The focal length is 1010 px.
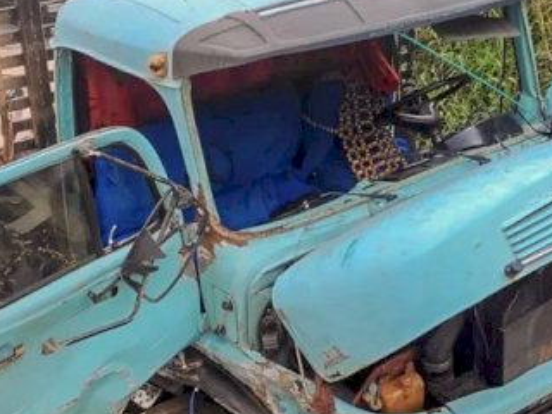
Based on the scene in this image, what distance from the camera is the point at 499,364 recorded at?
10.6 feet

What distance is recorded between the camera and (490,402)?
3.16m

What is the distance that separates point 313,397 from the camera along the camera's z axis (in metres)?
3.18

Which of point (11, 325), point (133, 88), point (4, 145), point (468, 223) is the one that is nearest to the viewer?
point (468, 223)

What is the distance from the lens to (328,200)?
386 cm

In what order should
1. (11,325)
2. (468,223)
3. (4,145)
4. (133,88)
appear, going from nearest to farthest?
(468,223) < (11,325) < (133,88) < (4,145)

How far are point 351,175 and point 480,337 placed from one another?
3.79ft

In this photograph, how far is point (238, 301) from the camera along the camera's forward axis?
3.43 m

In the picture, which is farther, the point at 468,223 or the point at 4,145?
the point at 4,145

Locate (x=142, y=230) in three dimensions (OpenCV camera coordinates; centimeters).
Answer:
(-44, 8, 334)

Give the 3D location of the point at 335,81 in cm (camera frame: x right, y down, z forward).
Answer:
(25, -54, 431)

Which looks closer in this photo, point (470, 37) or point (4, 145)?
point (470, 37)

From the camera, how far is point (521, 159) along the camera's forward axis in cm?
321

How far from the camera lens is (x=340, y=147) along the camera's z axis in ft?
14.1

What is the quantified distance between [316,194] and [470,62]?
1.73m

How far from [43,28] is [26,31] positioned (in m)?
0.11

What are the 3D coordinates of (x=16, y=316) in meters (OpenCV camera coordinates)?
(-0.87, 0.37, 3.36)

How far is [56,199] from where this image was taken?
351 cm

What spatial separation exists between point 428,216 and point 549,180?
0.37m

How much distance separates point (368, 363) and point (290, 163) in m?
1.51

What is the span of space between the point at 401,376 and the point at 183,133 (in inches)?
43.9

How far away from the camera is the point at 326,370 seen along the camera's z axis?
2.98m
